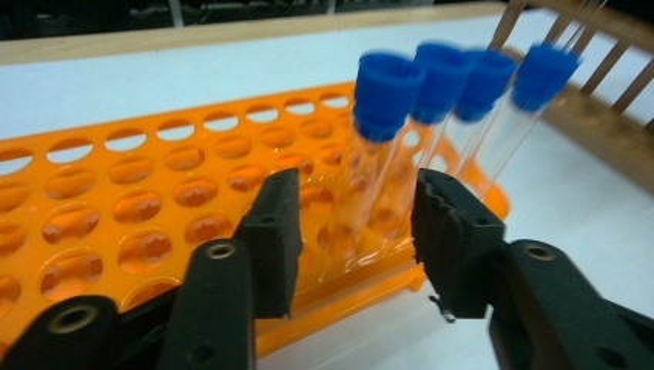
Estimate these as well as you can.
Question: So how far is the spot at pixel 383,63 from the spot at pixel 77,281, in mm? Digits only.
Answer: 121

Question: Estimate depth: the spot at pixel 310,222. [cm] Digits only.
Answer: 13.6

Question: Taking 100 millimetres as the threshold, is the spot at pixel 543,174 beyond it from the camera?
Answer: yes

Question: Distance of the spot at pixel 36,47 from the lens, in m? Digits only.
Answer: 0.333

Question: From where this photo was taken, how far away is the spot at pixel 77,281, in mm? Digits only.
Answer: 113

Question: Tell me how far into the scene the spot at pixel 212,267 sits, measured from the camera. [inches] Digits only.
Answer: 2.6

